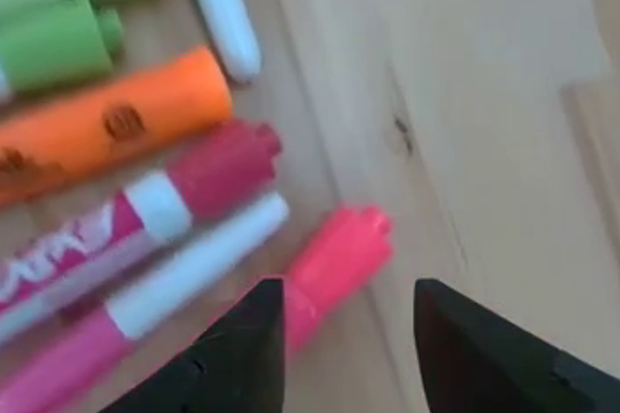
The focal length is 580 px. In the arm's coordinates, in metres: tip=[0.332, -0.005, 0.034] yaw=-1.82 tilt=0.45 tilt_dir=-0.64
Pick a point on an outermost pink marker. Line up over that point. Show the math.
Outermost pink marker: at (337, 257)
Going straight down, the gripper lands at: (310, 279)
Gap right in the picture ≈ 0.007 m
Gap up in the picture ≈ 0.005 m
Picture right, in the arm's axes = (cos(yaw), sin(yaw)) = (cos(-1.82), sin(-1.82)) = (-0.247, -0.969)
Picture up, in the arm's axes = (-sin(yaw), cos(yaw)) = (0.969, -0.247)
Move = gap right · picture right + gap up · picture up = 0.007 · (-0.247, -0.969) + 0.005 · (0.969, -0.247) = (0.003, -0.008) m
Goal = tip + move = (0.332, -0.005) + (0.003, -0.008) = (0.335, -0.013) m
Length of the move = √(0.003² + (-0.008)²) = 0.009 m
Lined up to begin with (within 0.02 m)? 0.009 < 0.02, so yes
